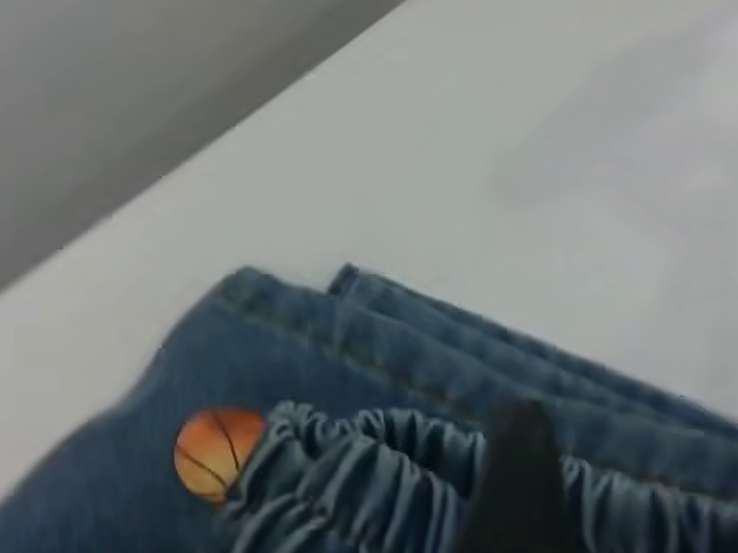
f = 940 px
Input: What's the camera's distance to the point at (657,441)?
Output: It's roughly 258 millimetres from the lens.
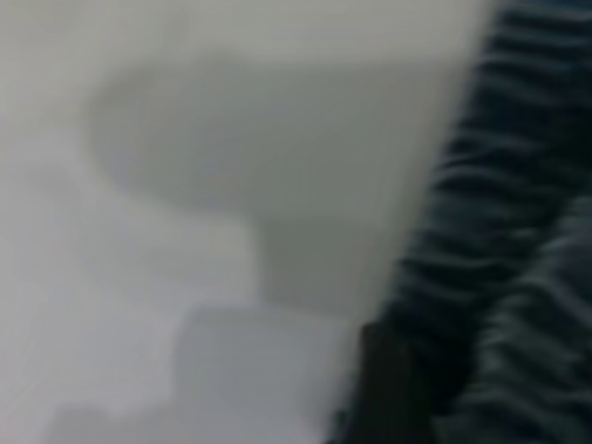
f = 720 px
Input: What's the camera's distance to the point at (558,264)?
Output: It's roughly 133 millimetres from the lens.
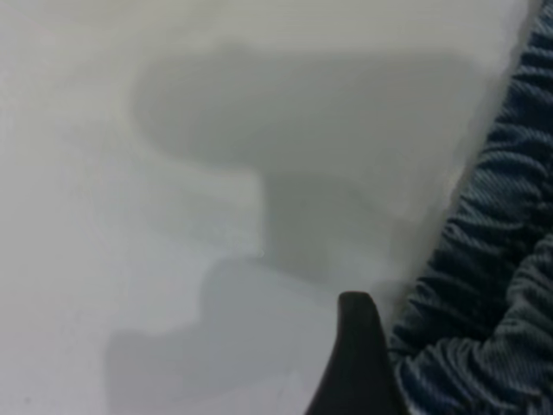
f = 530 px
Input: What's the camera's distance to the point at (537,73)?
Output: It's roughly 136 millimetres from the lens.
